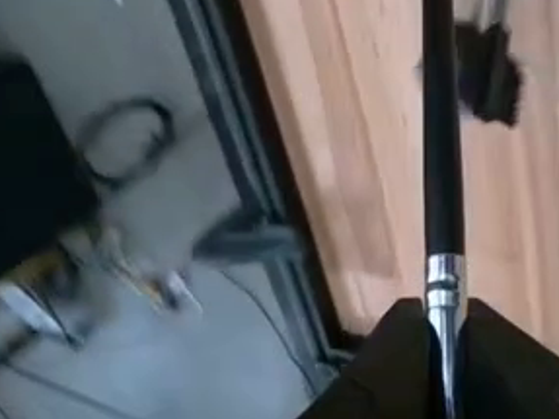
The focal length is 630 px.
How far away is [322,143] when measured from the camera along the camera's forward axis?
15.37 inches

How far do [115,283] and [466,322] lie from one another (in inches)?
107.36

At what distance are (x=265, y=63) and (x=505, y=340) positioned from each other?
0.321 metres

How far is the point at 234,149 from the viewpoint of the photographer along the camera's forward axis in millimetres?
435

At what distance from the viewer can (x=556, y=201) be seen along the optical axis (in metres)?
0.307

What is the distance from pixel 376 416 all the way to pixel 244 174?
0.383 meters

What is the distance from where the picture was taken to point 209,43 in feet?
1.243

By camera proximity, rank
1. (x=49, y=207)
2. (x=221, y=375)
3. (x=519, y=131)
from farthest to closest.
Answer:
(x=221, y=375) → (x=49, y=207) → (x=519, y=131)

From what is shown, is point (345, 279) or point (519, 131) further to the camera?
point (345, 279)

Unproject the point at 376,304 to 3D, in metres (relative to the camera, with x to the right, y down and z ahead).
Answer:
(0.070, 0.067, 0.440)

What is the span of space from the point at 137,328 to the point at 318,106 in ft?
8.472

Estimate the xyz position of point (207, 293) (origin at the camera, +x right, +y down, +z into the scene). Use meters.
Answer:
(-0.244, 0.299, 2.313)

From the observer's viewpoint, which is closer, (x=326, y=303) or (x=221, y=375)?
(x=326, y=303)

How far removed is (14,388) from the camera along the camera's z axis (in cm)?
442.6

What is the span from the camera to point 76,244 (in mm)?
2725

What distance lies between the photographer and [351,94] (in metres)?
0.356

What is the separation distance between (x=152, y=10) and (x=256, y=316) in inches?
40.77

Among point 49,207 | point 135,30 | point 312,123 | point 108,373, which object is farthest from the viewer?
point 108,373

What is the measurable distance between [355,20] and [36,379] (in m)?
4.173

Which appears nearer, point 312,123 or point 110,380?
point 312,123

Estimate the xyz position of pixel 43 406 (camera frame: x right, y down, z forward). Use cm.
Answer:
(-147.0, 125.6, 427.2)

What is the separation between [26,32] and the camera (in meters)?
2.110

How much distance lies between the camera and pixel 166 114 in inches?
74.33
